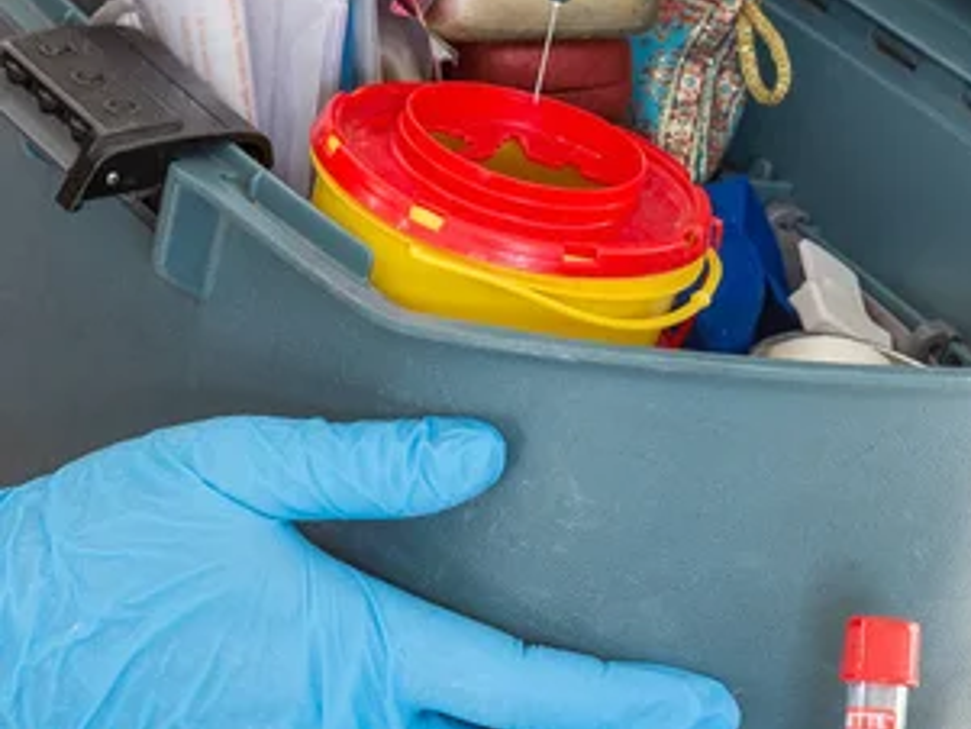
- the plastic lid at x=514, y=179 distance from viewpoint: 85 centimetres
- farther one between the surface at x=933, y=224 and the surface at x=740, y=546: The surface at x=933, y=224
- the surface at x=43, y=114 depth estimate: 81 centimetres
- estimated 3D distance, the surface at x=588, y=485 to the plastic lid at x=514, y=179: 11 centimetres
